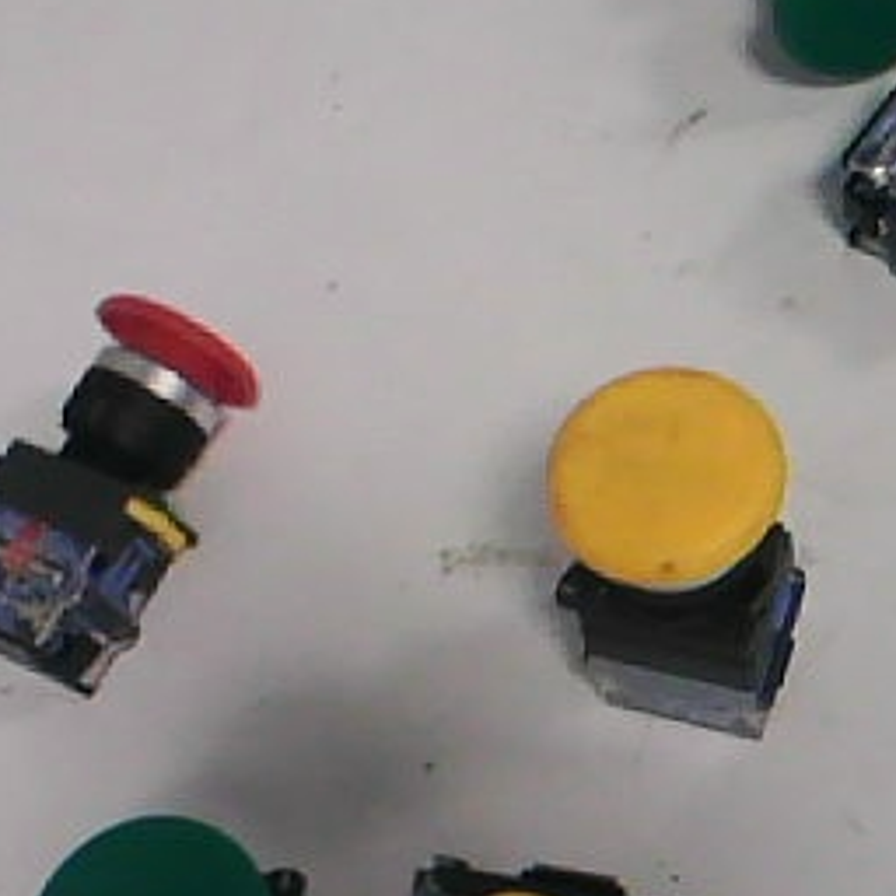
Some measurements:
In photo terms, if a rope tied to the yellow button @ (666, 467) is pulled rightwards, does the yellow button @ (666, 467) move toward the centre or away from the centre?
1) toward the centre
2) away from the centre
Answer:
2
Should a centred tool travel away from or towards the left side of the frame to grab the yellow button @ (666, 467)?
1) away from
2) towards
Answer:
1
